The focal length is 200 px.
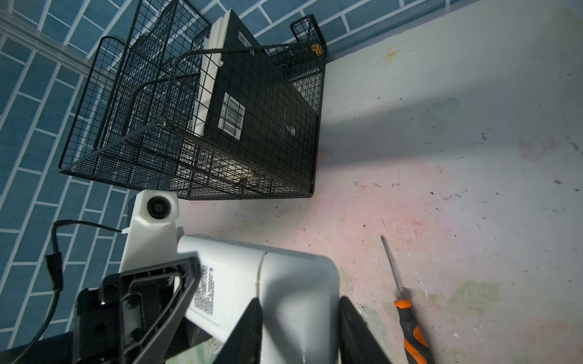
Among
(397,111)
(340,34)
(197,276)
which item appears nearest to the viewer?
(197,276)

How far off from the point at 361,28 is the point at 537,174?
13.59 inches

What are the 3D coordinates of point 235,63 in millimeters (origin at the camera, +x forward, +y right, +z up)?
(226, -67, 131)

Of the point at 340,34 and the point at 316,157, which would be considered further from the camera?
the point at 340,34

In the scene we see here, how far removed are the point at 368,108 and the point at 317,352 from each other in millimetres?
345

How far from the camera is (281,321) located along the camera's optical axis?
0.281 feet

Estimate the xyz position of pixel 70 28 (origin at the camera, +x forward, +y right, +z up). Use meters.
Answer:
(0.458, -0.500, 0.338)

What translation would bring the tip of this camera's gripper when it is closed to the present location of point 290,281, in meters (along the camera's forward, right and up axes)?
(-0.008, -0.001, 0.015)

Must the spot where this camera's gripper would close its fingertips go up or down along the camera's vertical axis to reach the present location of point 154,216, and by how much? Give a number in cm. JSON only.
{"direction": "up", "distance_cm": 2.8}

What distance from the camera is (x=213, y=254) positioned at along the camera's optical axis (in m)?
0.126

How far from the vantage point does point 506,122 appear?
0.244m

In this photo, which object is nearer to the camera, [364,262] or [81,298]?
[81,298]

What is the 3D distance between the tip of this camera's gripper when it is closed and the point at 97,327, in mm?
146

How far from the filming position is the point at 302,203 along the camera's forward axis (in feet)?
1.213

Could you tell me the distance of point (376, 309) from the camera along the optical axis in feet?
0.885

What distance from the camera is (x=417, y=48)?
0.324 metres

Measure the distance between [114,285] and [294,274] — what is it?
15.4 cm

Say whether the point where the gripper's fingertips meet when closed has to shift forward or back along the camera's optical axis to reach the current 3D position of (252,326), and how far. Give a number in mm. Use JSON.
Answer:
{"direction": "back", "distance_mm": 18}

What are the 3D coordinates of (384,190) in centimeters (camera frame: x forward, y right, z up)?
(30.0, 12.8, 0.0)

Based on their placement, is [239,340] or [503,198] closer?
[239,340]

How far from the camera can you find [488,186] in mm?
239

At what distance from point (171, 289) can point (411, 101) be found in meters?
0.366

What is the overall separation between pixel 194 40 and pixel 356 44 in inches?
13.38

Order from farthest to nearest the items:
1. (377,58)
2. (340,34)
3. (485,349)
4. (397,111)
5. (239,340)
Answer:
(340,34)
(377,58)
(397,111)
(485,349)
(239,340)

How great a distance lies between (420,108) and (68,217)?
79.9 cm

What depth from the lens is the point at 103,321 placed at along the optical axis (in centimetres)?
14.2

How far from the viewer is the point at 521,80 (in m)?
0.246
